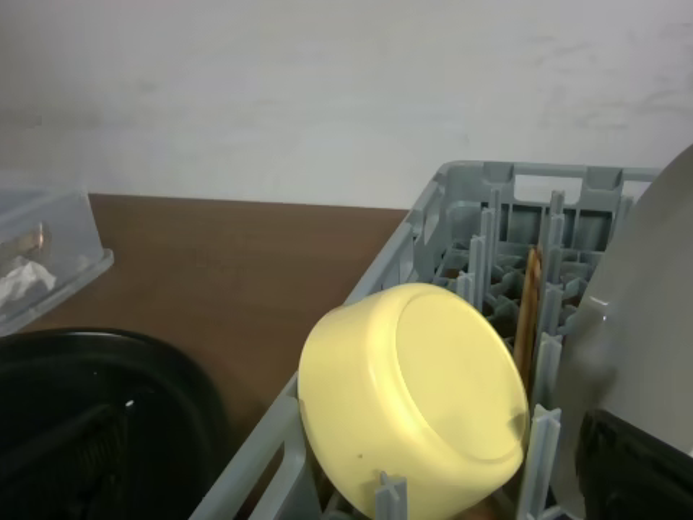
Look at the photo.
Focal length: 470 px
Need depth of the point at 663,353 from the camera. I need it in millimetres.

230 millimetres.

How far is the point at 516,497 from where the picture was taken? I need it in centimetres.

About 23.6 centimetres.

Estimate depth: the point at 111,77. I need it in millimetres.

698 millimetres.

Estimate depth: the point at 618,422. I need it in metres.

0.083 metres or so.

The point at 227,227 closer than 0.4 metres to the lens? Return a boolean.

False

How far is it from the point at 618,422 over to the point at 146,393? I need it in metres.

Estimated: 0.352 metres.

